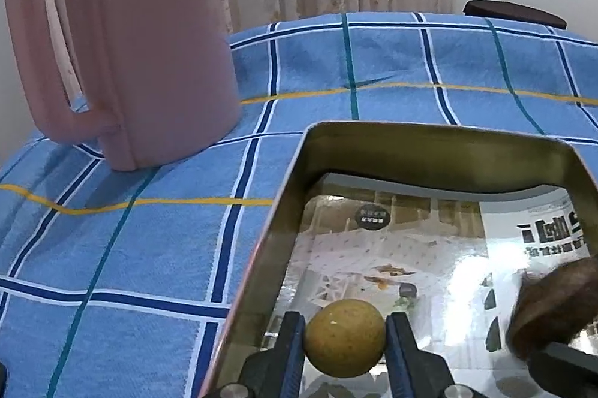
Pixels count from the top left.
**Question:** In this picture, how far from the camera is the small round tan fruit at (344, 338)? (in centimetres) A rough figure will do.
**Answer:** approximately 10cm

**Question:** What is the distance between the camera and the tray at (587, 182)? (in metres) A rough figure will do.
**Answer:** approximately 0.16m

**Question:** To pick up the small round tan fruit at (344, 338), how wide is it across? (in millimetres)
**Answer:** approximately 25mm

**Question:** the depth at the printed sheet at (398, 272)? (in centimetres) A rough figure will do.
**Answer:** approximately 17cm

